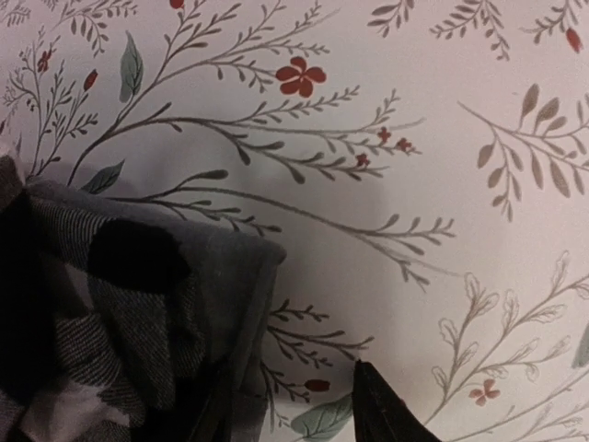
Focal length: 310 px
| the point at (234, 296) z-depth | 0.09 m |
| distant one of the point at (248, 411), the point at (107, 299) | the point at (248, 411) |
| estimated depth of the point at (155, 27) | 0.10 m |
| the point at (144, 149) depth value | 0.10 m |
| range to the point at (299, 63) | 0.09 m |
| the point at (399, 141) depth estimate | 0.09 m |
